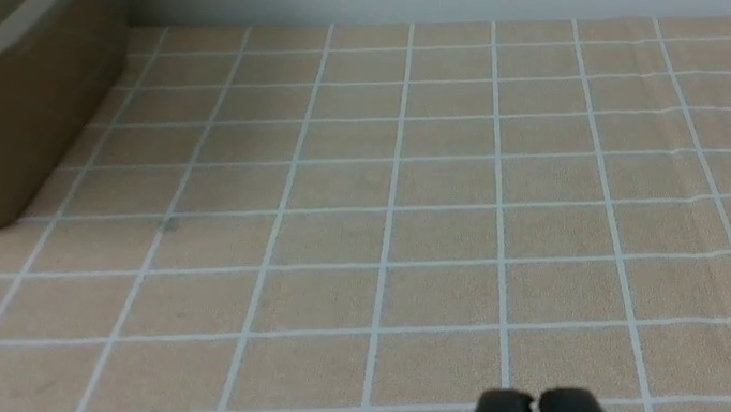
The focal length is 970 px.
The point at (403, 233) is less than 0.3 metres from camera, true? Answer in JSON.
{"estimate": false}
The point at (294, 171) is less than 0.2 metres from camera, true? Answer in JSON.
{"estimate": false}
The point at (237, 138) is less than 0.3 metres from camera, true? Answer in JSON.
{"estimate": false}
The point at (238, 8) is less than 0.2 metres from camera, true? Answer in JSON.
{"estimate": false}
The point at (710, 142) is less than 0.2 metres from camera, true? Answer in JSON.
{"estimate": false}
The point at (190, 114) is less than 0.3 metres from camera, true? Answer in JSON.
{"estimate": false}
